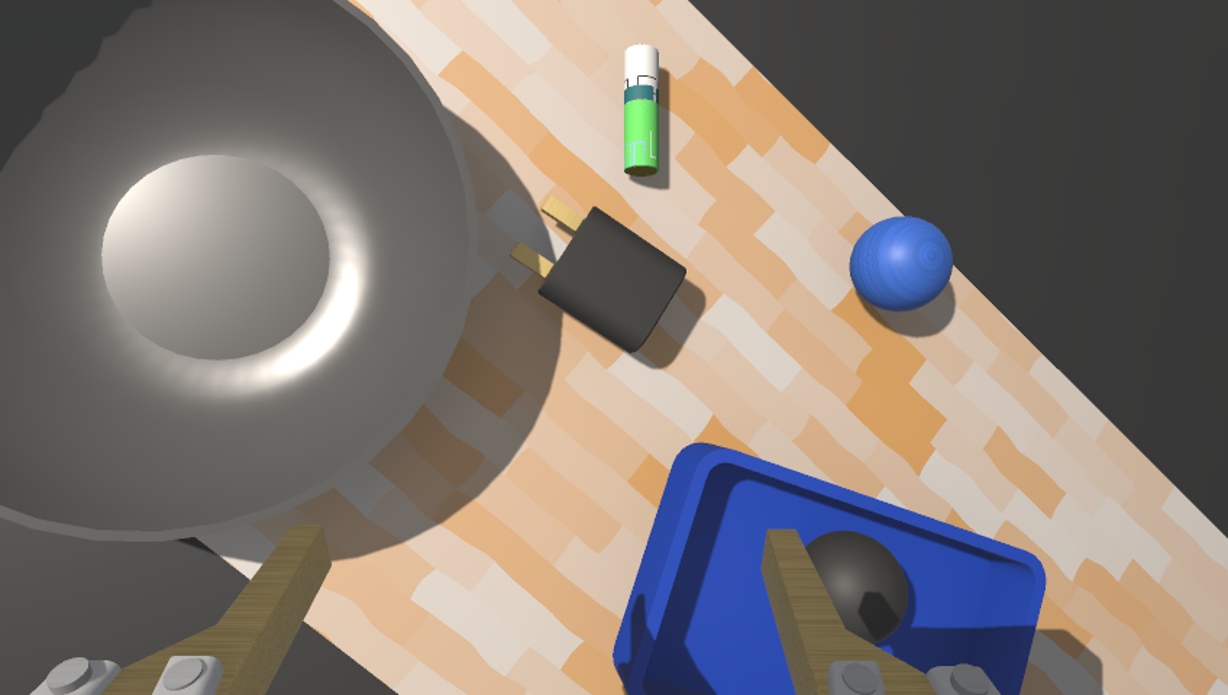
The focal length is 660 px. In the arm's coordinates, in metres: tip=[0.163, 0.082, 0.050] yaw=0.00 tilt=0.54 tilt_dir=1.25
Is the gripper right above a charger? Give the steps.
Charger: at (606, 275)
Where the gripper would land: (510, 460)
Offset right in the image ≈ 0.033 m
Offset up in the image ≈ 0.071 m
Image right, in the arm's axes = (cos(yaw), sin(yaw)) = (cos(0.00), sin(0.00)) = (1.000, 0.000)
Image up, in the arm's axes = (-sin(yaw), cos(yaw)) = (0.000, 1.000)
Move = offset right * image right + offset up * image up = 0.033 * (1.000, 0.000) + 0.071 * (0.000, 1.000) = (0.033, 0.071) m
Target = tip + move = (0.163, 0.082) + (0.033, 0.071) = (0.196, 0.153) m
Length of the move = sqrt(0.033^2 + 0.071^2) = 0.078 m
Lined up (within 0.02 m)? 0.078 >= 0.02, so no
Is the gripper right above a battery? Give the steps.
Battery: at (642, 110)
Where the gripper would land: (510, 460)
Offset right in the image ≈ 0.049 m
Offset up in the image ≈ 0.139 m
Image right, in the arm's axes = (cos(yaw), sin(yaw)) = (cos(0.00), sin(0.00)) = (1.000, 0.000)
Image up, in the arm's axes = (-sin(yaw), cos(yaw)) = (0.000, 1.000)
Move = offset right * image right + offset up * image up = 0.049 * (1.000, 0.000) + 0.139 * (0.000, 1.000) = (0.049, 0.139) m
Target = tip + move = (0.163, 0.082) + (0.049, 0.139) = (0.212, 0.221) m
Length of the move = sqrt(0.049^2 + 0.139^2) = 0.147 m
Lined up (within 0.02 m)? 0.147 >= 0.02, so no
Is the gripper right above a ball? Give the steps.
Ball: at (860, 582)
Where the gripper would land: (510, 460)
Offset right in the image ≈ 0.125 m
Offset up in the image ≈ -0.041 m
Image right, in the arm's axes = (cos(yaw), sin(yaw)) = (cos(0.00), sin(0.00)) = (1.000, 0.000)
Image up, in the arm's axes = (-sin(yaw), cos(yaw)) = (0.000, 1.000)
Move = offset right * image right + offset up * image up = 0.125 * (1.000, 0.000) + (-0.041) * (0.000, 1.000) = (0.125, -0.041) m
Target = tip + move = (0.163, 0.082) + (0.125, -0.041) = (0.288, 0.041) m
Length of the move = sqrt(0.125^2 + (-0.041)^2) = 0.132 m
Lined up (within 0.02 m)? 0.132 >= 0.02, so no
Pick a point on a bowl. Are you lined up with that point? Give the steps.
Bowl: at (215, 258)
Where the gripper would land: (510, 460)
Offset right in the image ≈ -0.107 m
Offset up in the image ≈ 0.073 m
Image right, in the arm's axes = (cos(yaw), sin(yaw)) = (cos(0.00), sin(0.00)) = (1.000, 0.000)
Image up, in the arm's axes = (-sin(yaw), cos(yaw)) = (0.000, 1.000)
Move = offset right * image right + offset up * image up = -0.107 * (1.000, 0.000) + 0.073 * (0.000, 1.000) = (-0.107, 0.073) m
Target = tip + move = (0.163, 0.082) + (-0.107, 0.073) = (0.056, 0.155) m
Length of the move = sqrt((-0.107)^2 + 0.073^2) = 0.130 m
Lined up (within 0.02 m)? 0.130 >= 0.02, so no
